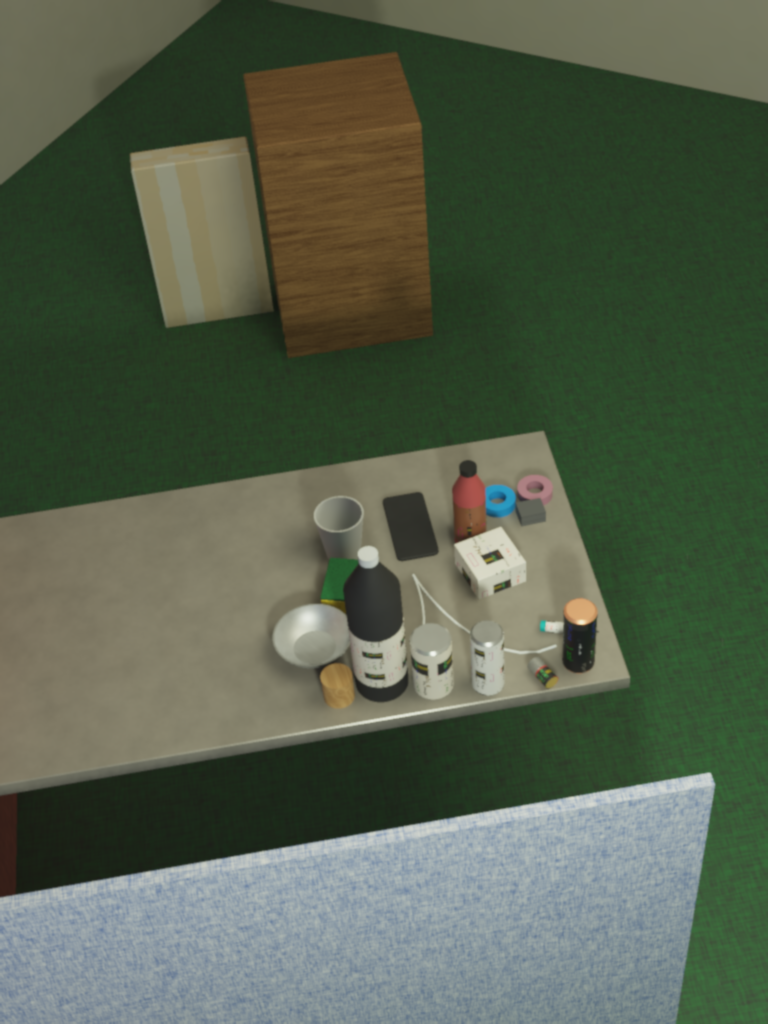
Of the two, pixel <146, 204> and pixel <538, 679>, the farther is pixel <146, 204>.
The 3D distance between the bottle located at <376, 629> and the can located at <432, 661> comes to 0.1 metres.
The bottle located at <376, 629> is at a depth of 2.3 metres.
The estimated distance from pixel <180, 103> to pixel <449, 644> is 3.4 metres.
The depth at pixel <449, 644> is 2.3 metres.
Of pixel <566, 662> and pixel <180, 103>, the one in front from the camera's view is pixel <566, 662>.
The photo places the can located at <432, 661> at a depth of 2.3 metres.
